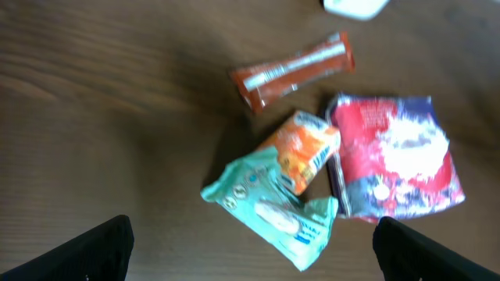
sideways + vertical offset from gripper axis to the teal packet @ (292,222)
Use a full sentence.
You'd move 33 mm right and 79 mm down.
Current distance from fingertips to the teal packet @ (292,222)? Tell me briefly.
Distance from the fingertips to the teal packet: 121 mm.
